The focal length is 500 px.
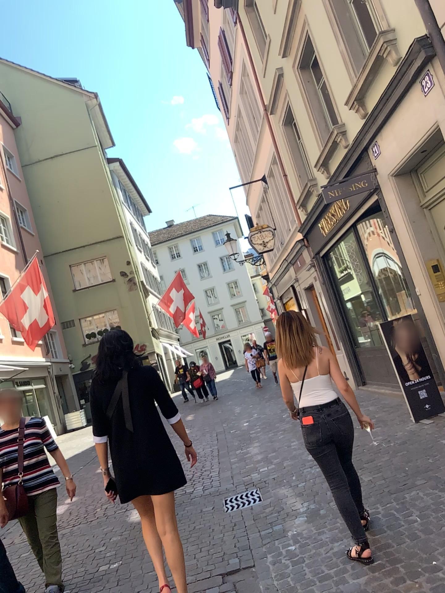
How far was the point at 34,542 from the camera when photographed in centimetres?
374

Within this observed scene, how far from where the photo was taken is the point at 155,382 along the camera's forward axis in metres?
3.10

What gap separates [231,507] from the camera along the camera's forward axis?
452cm

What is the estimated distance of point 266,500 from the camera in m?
4.47

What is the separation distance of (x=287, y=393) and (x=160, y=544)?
1210mm

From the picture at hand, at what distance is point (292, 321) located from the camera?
3.23m

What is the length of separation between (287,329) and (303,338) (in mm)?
119

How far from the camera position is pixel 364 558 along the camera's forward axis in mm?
2885

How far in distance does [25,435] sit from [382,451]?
3.29m

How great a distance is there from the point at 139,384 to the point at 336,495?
1395mm

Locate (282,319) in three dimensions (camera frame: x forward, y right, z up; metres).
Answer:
(3.23, 0.39, -0.16)

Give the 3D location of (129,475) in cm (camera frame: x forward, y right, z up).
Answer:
(287, -54, -104)

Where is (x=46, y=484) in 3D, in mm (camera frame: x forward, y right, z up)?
(3699, -1319, -1411)

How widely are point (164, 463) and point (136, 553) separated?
1818 millimetres

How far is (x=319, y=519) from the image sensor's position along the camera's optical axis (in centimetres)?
376

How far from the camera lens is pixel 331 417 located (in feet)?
10.1

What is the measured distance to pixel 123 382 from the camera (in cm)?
294
